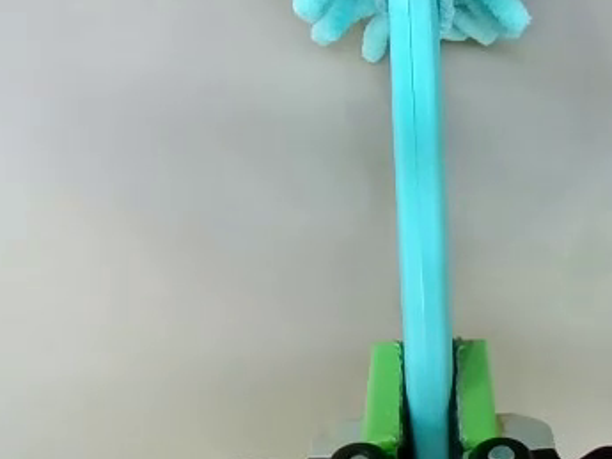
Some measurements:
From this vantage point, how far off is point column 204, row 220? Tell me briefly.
Approximately 221 mm.

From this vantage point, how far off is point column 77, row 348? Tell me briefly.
Approximately 238 mm.

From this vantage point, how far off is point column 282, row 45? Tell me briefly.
Approximately 209 mm.

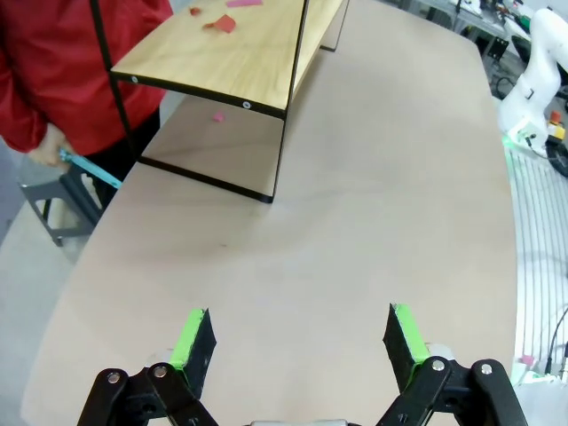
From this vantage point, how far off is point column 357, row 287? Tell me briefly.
Approximately 374 mm.

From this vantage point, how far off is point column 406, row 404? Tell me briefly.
Approximately 77 mm.

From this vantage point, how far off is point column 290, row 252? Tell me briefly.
Approximately 386 mm.

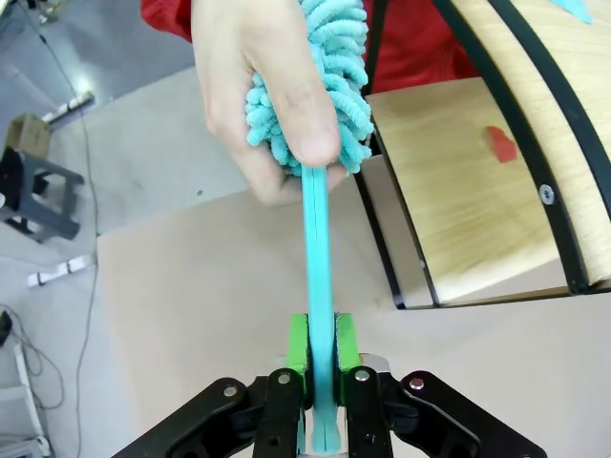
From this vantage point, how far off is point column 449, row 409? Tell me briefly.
Approximately 85 mm.

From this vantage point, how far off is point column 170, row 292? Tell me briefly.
Approximately 435 mm.

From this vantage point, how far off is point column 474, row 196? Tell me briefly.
Approximately 281 mm.

